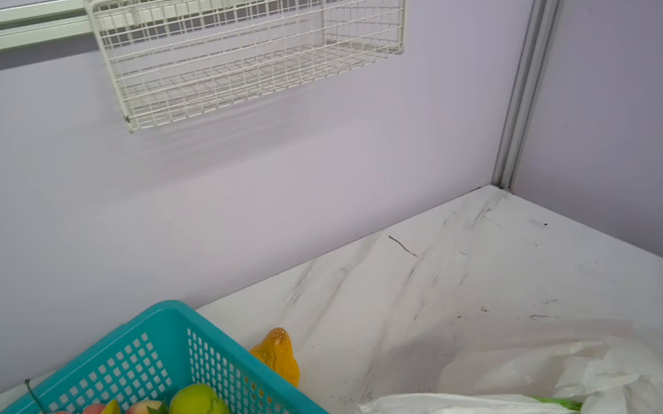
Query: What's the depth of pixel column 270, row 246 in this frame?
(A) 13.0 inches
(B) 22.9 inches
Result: (B) 22.9 inches
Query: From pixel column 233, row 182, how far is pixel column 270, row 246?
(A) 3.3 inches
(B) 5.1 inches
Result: (B) 5.1 inches
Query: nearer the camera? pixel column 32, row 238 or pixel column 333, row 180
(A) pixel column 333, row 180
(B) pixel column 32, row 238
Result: (B) pixel column 32, row 238
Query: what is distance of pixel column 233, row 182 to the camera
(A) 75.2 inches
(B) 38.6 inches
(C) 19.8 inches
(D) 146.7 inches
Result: (C) 19.8 inches
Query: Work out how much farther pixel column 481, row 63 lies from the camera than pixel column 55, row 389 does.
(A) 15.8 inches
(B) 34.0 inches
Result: (A) 15.8 inches
